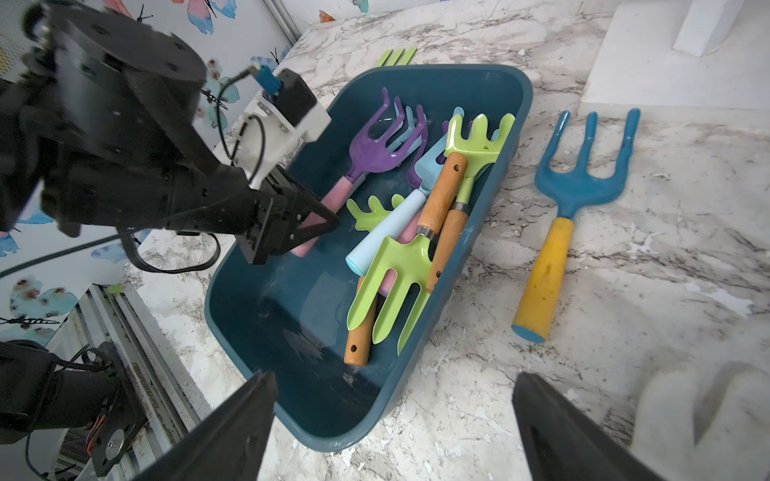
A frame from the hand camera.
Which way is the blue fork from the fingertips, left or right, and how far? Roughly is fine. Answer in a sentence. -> It's 17 centimetres right.
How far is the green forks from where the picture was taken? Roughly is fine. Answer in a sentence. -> The depth is 26 centimetres.
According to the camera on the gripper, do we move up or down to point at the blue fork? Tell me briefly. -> Up in the wrist-cam view.
